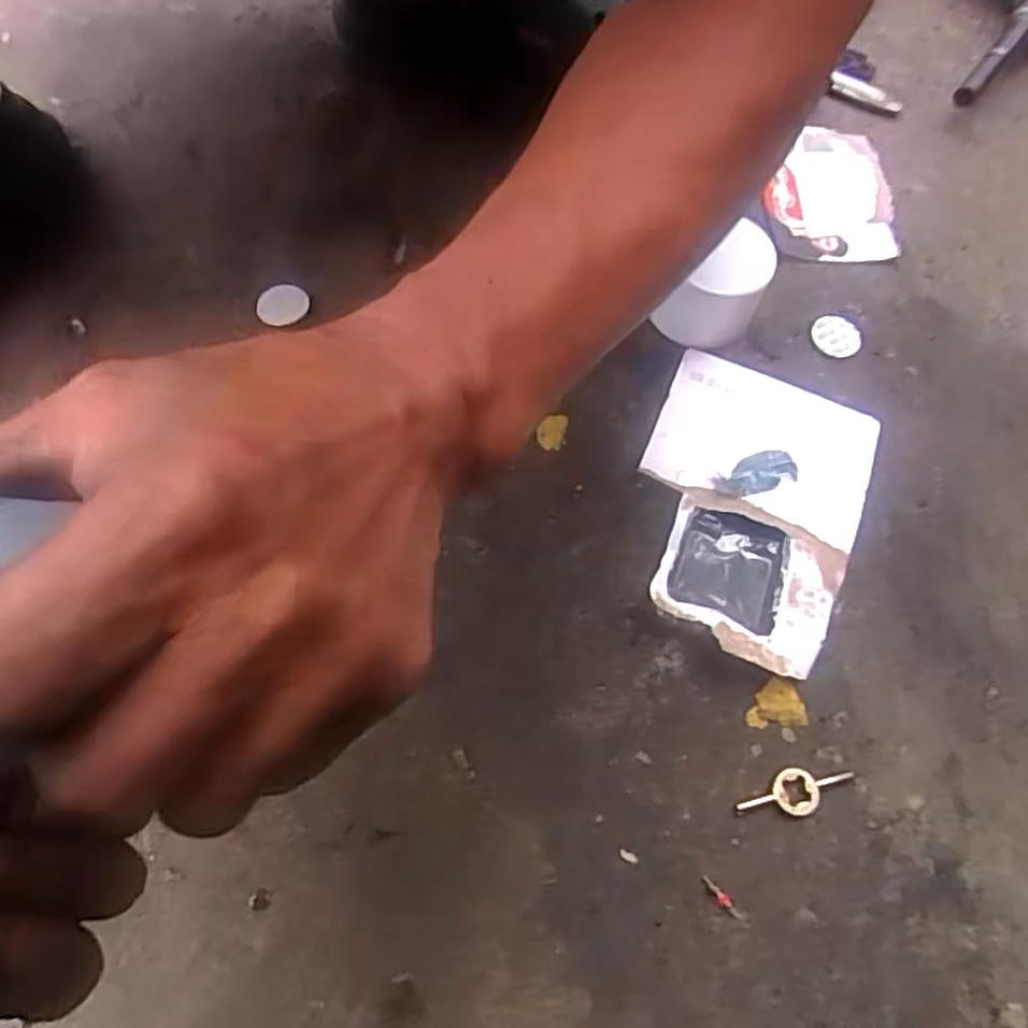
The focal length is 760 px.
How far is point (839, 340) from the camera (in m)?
0.423
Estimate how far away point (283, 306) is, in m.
0.409
